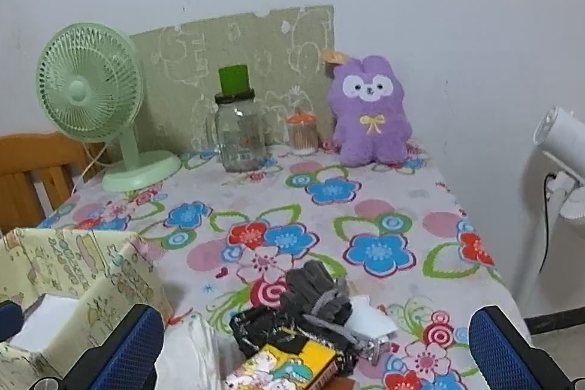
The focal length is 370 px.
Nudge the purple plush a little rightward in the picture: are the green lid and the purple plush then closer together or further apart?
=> Further apart
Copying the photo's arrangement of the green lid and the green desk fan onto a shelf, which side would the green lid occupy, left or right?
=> Right
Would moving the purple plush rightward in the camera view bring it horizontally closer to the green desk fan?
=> No
